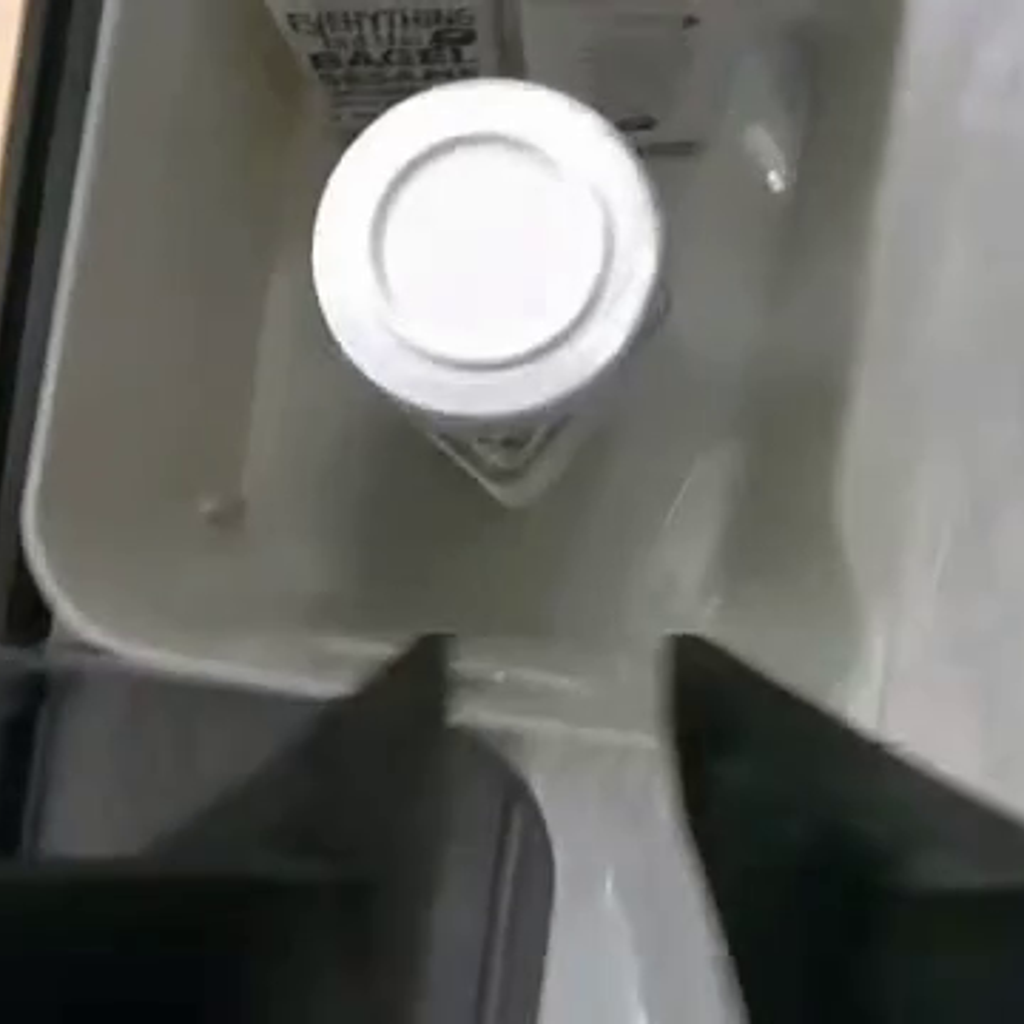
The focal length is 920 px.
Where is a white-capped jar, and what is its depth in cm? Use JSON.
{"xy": [487, 226], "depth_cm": 11.0}
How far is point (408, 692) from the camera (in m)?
0.09
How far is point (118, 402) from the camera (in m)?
0.18
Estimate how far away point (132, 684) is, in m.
0.23
